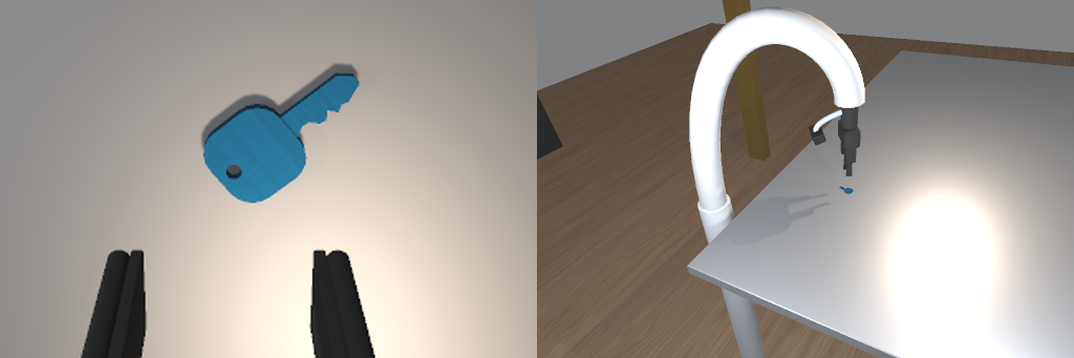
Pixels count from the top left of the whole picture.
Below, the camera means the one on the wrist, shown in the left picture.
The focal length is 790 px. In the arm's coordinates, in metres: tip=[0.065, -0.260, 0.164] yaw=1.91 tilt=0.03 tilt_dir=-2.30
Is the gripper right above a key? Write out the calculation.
Key: at (270, 141)
Spot straight below the gripper: (232, 140)
Offset right in the picture ≈ 0.009 m
Offset up in the picture ≈ 0.000 m
Picture right, in the arm's axes = (cos(yaw), sin(yaw)) = (cos(1.91), sin(1.91)) = (-0.333, 0.943)
Picture up, in the arm's axes = (-sin(yaw), cos(yaw)) = (-0.943, -0.333)
Move = offset right × picture right + offset up × picture up = 0.009 × (-0.333, 0.943) + 0.000 × (-0.943, -0.333) = (-0.003, 0.008) m
New position = tip + move = (0.065, -0.260) + (-0.003, 0.008) = (0.062, -0.252) m
Distance to move = √((-0.003)² + 0.008²) = 0.009 m
Lined up (within 0.02 m)? 0.009 < 0.02, so yes
